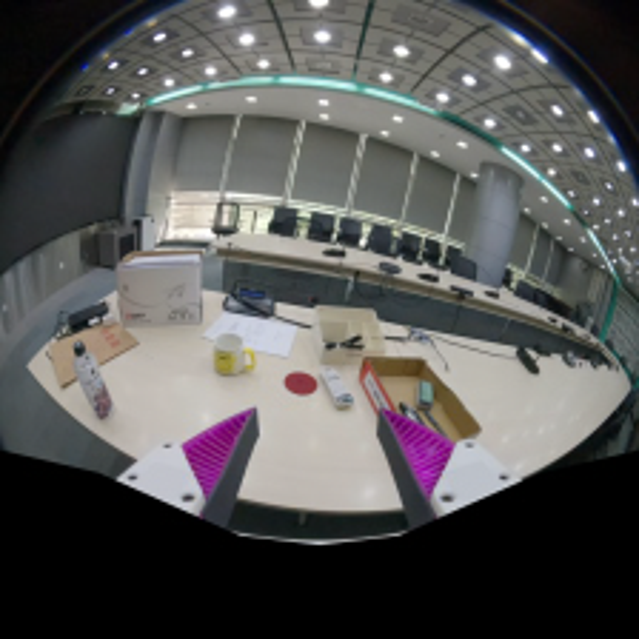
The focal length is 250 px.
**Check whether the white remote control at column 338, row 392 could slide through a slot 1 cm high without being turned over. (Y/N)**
N

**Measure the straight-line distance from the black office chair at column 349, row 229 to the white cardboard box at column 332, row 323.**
Straight line: 473.6 cm.

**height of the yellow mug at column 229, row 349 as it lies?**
It's 8.5 cm tall.

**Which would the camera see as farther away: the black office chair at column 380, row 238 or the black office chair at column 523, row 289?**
That would be the black office chair at column 380, row 238.

